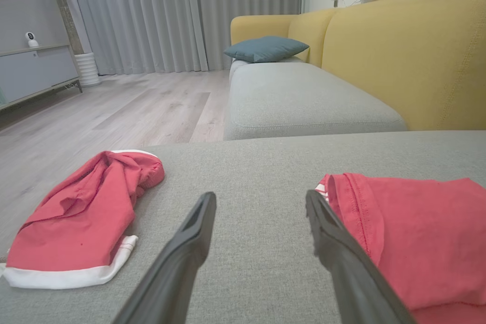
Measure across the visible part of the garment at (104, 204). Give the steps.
Real size ≈ 21.0 cm
Edge pixels: (38, 288), (146, 152)
Apparent size = √((146 − 38)² + (288 − 152)²) = 174 px
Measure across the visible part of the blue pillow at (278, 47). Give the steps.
Real size ≈ 65.6 cm
Edge pixels: (224, 51), (309, 46)
Apparent size = √((309 − 224)² + (51 − 46)²) = 85 px
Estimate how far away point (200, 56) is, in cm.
338.9
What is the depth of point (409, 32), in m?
0.71
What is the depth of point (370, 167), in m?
0.35
